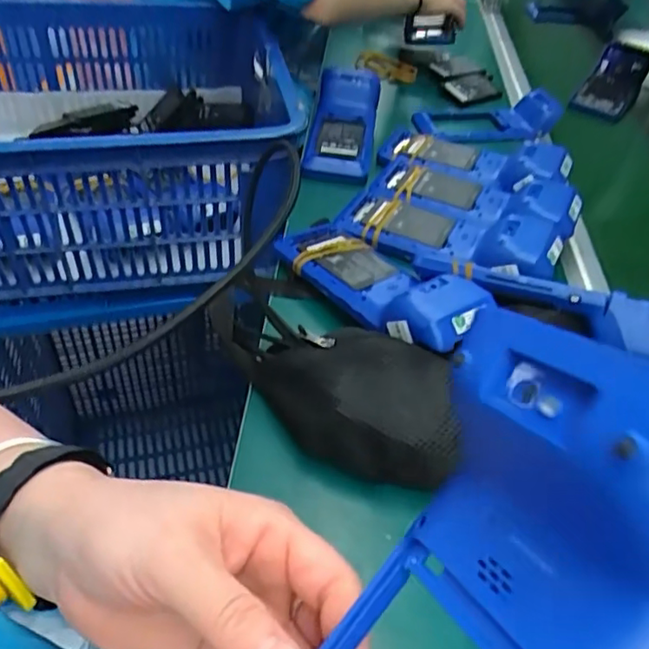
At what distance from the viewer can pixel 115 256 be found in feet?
2.062

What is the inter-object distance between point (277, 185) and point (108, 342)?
0.266 metres

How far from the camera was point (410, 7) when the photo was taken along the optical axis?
0.910 metres

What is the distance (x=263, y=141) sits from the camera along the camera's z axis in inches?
21.87

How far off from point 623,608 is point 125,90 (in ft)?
2.856

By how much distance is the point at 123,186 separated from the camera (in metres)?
0.566

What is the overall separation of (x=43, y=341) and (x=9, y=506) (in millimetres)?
493

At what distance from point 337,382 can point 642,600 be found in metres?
0.317

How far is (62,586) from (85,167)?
417 millimetres

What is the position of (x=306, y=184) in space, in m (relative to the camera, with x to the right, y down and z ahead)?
(-0.021, -0.164, 0.702)

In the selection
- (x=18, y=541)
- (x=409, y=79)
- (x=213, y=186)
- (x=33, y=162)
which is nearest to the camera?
(x=18, y=541)

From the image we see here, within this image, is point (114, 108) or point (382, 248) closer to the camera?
point (382, 248)

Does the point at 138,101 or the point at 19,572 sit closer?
the point at 19,572

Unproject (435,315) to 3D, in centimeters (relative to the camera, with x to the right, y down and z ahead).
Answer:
(8.5, -0.7, 45.8)

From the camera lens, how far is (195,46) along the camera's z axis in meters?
0.837

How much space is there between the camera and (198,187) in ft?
1.953

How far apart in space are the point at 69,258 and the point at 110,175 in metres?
0.110

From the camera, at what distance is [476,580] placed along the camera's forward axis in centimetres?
15.4

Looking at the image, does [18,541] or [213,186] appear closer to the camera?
[18,541]

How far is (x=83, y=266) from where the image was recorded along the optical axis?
0.626 meters

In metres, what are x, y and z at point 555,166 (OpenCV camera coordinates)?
(0.266, -0.182, 0.689)

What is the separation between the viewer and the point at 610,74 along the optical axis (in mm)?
1054

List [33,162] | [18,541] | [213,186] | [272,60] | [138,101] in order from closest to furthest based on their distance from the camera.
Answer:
[18,541] → [33,162] → [213,186] → [272,60] → [138,101]
